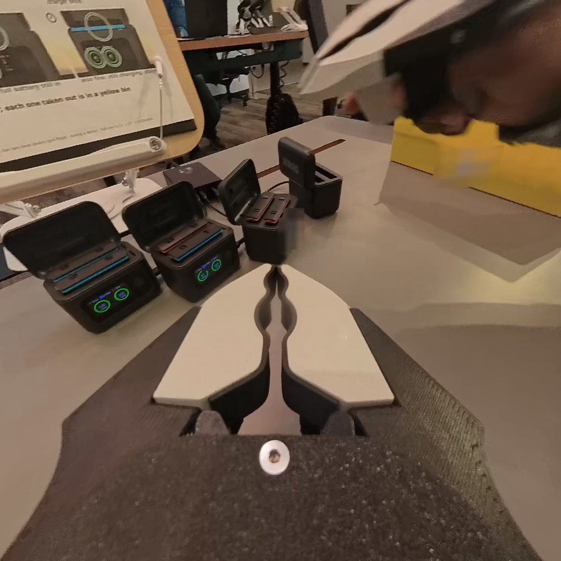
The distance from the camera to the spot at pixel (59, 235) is 8.6 in.
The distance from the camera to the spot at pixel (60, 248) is 8.8 in.
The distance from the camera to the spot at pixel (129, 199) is 16.1 in.
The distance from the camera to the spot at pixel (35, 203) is 74.0 in.
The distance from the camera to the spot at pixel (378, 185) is 16.3 in.
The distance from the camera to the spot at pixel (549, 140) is 7.1 in.
